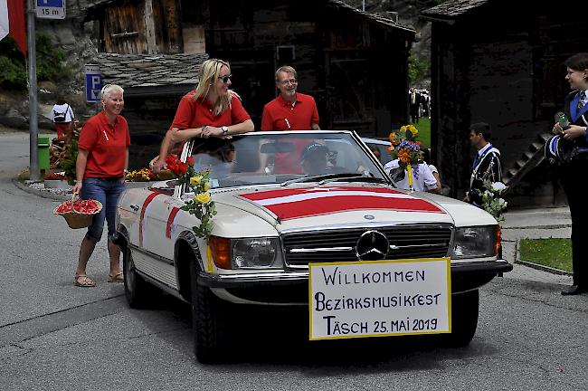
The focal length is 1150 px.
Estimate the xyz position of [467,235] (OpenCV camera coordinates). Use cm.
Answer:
(106, 25, 700)

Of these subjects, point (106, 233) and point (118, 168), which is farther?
point (106, 233)

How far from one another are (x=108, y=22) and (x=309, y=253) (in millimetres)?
23483

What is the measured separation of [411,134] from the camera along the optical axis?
30.7ft

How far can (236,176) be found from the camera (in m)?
8.02

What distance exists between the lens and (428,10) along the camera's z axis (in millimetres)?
19234

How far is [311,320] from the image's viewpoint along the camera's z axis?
660 cm

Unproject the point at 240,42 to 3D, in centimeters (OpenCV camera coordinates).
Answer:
(-122, -346, 2606)

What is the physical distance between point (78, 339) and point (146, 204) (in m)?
1.21

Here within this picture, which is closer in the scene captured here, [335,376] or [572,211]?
[335,376]

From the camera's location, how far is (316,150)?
8.21 meters

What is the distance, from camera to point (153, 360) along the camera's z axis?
286 inches

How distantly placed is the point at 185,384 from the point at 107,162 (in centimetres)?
444

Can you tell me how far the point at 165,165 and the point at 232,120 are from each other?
0.82 m

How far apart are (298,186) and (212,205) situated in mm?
944

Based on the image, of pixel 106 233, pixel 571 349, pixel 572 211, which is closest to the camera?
pixel 571 349

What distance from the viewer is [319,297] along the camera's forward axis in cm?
660

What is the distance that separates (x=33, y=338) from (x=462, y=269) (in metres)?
3.20

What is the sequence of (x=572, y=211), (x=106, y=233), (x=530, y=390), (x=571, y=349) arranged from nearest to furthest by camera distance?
(x=530, y=390)
(x=571, y=349)
(x=572, y=211)
(x=106, y=233)

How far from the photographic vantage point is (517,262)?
12.1 meters

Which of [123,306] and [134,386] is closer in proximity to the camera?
[134,386]

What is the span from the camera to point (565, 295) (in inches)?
382

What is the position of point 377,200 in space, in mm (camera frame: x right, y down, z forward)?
(521, 31, 7152)
